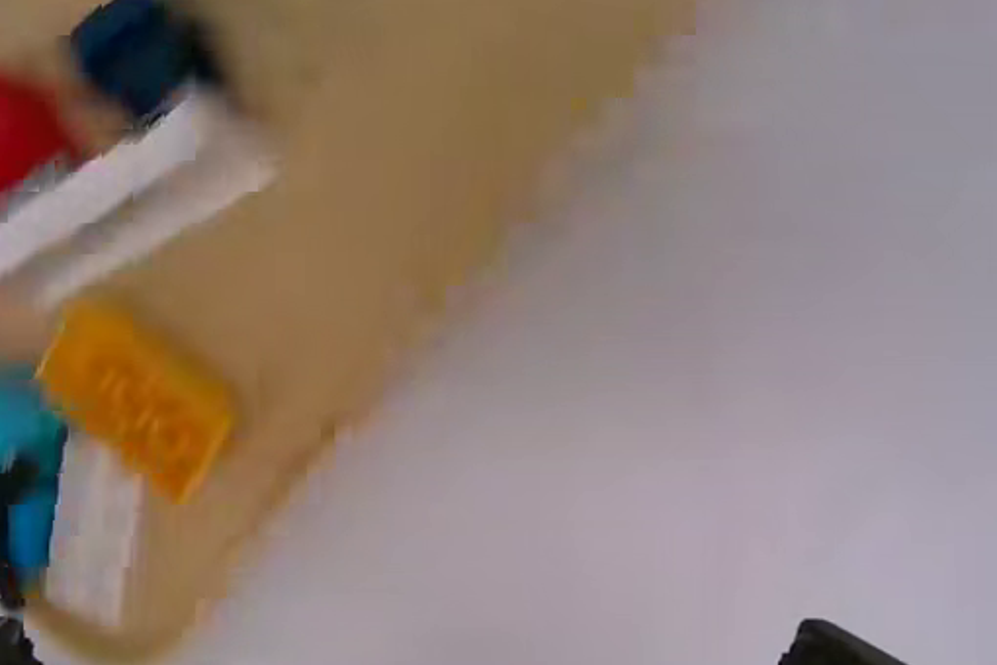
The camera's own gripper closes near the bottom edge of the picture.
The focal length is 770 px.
Q: lateral offset of the orange-yellow block from the end effector's fingertips.
a. 0.086 m to the left
b. 0.086 m to the right
a
